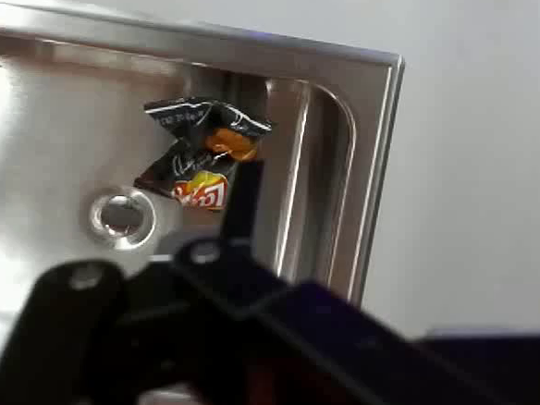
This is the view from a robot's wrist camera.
grip width for the drain at (120, 209) (centimeters) = 6.6
the drain at (120, 209) depth from viewpoint (centimeters) = 67.8
distance from camera to the snack pack (centimeters) = 63.5
